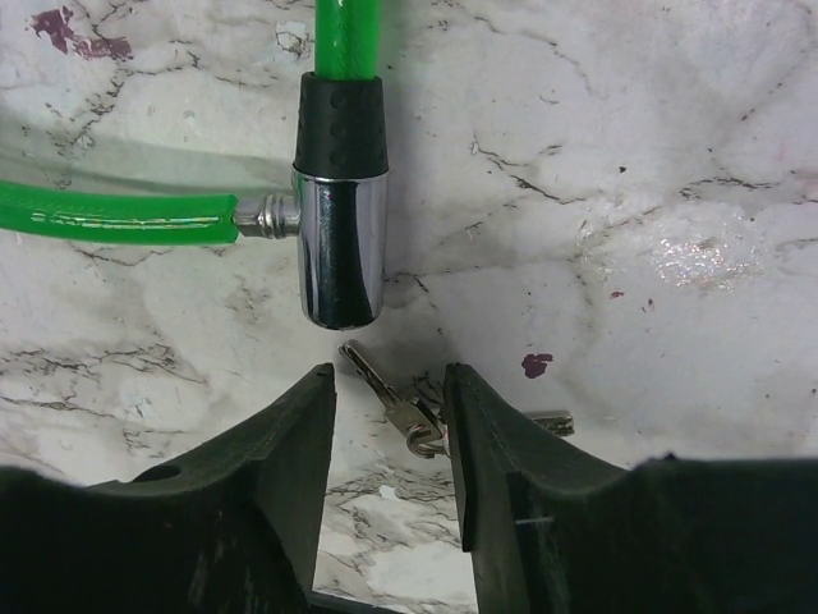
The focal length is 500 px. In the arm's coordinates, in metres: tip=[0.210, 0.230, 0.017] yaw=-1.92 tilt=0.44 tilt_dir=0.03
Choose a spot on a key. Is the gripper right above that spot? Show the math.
Key: pixel (410, 415)
Where the gripper would land: (397, 366)
Offset right in the picture: about 0.004 m
Offset up in the picture: about -0.018 m
Picture right, in the arm's axes = (cos(yaw), sin(yaw)) = (cos(-1.92), sin(-1.92)) = (-0.342, -0.940)
Picture up, in the arm's axes = (-sin(yaw), cos(yaw)) = (0.940, -0.342)
Move = offset right * picture right + offset up * picture up = 0.004 * (-0.342, -0.940) + (-0.018) * (0.940, -0.342) = (-0.018, 0.002) m
Goal = tip + move = (0.210, 0.230) + (-0.018, 0.002) = (0.192, 0.232) m
Distance to move = sqrt((-0.018)^2 + 0.002^2) = 0.018 m
Lined up (within 0.02 m)? 0.018 < 0.02, so yes
